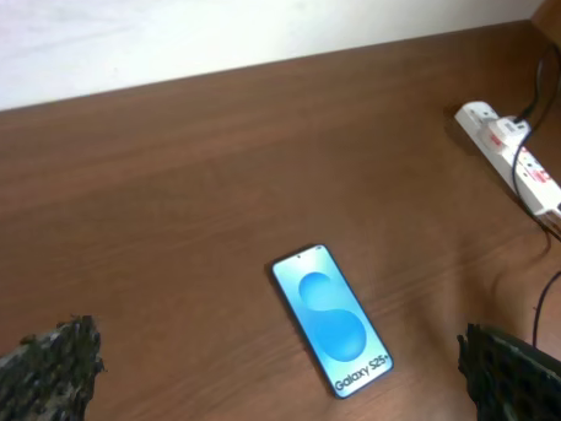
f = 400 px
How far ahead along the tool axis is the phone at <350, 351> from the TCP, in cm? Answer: Still 24.0 cm.
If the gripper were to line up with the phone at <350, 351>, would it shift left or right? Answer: From what I can see, right.
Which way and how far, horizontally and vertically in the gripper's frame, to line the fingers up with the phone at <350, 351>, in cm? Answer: Move 6.8 cm to the right and 25.9 cm down.
